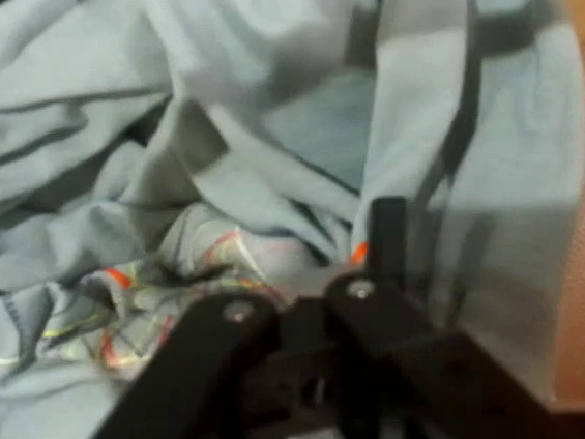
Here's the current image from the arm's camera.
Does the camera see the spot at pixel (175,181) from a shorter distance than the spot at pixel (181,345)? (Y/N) N
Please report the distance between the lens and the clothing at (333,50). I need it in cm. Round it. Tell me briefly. Estimated at 17 cm.
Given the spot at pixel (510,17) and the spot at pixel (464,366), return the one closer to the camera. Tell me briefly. The spot at pixel (464,366), it seems.
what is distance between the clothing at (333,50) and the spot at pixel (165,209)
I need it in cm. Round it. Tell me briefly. Best guess: 6 cm.
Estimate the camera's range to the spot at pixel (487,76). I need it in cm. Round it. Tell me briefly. 18 cm, roughly.
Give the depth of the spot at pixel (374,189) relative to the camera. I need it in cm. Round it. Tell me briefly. The spot at pixel (374,189) sits about 17 cm away.
